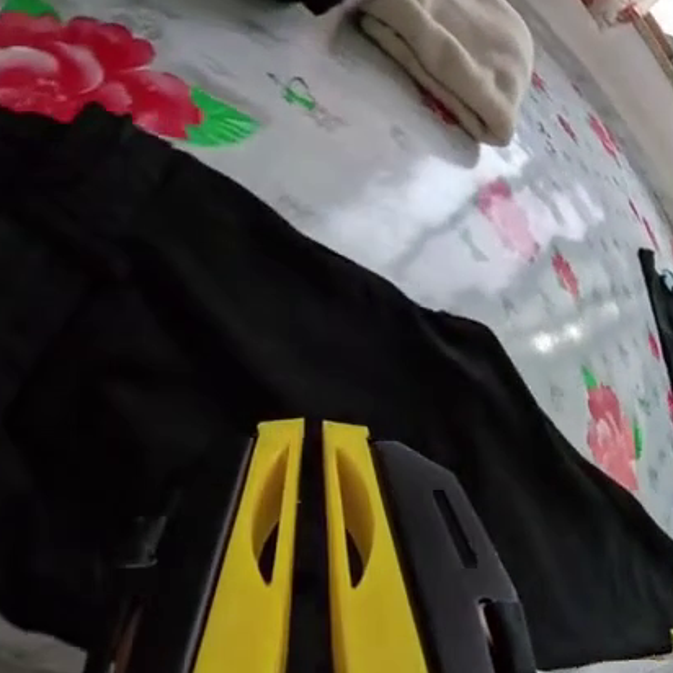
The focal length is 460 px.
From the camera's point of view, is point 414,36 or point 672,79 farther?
point 672,79

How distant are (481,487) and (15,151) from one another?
364 millimetres

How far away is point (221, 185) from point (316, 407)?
13.1cm

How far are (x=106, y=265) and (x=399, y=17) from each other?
520mm

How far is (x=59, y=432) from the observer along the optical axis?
0.16 metres

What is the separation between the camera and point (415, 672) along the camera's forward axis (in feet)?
0.18

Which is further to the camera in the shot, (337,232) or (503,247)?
(503,247)

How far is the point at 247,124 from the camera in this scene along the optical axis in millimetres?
349

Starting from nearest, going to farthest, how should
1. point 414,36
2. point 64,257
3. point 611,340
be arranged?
point 64,257
point 414,36
point 611,340

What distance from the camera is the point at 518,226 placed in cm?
60.2

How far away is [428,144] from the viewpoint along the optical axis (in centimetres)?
52.5

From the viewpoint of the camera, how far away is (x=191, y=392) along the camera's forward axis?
203mm

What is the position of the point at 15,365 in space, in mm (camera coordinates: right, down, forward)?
(-122, 6, 150)

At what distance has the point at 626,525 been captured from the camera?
0.50 metres

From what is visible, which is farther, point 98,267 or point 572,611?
point 572,611

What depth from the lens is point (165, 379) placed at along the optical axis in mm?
195

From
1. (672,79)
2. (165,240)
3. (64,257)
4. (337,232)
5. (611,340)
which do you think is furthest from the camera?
(672,79)

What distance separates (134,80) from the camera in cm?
29.7

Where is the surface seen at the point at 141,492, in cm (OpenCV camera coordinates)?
(-8.0, 6.1, 16.9)

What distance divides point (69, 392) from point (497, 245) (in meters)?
0.50

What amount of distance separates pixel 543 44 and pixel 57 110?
5.573ft

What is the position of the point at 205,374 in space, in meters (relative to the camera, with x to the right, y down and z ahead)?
(-0.062, 0.017, 0.210)

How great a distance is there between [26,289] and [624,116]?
2195 mm
